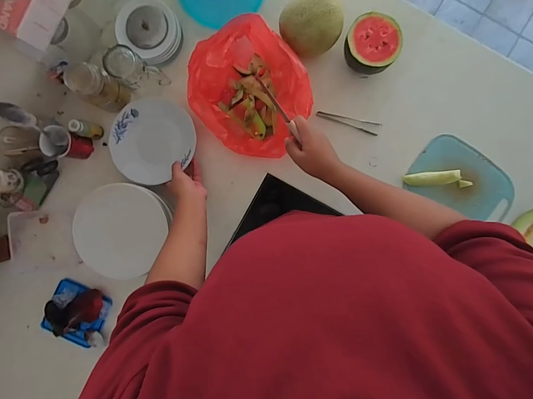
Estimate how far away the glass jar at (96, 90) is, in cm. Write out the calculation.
Edge pixels: (66, 66), (123, 107)
Actual size ≈ 14.9 cm
Apparent size = sqrt((123 - 66)^2 + (107 - 66)^2) = 70 px
Focal length ≈ 290 px
Distance from the camera = focal length * actual size / apparent size = 290 * 14.9 / 70 = 61.7 cm
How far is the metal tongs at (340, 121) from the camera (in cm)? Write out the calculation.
Edge pixels: (319, 116), (373, 131)
Actual size ≈ 13.4 cm
Apparent size = sqrt((373 - 319)^2 + (131 - 116)^2) = 56 px
Distance from the camera = focal length * actual size / apparent size = 290 * 13.4 / 56 = 69.4 cm
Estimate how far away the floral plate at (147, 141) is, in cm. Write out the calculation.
Edge pixels: (107, 142), (196, 142)
Actual size ≈ 20.5 cm
Apparent size = 196 - 107 = 89 px
Distance from the camera = focal length * actual size / apparent size = 290 * 20.5 / 89 = 66.8 cm
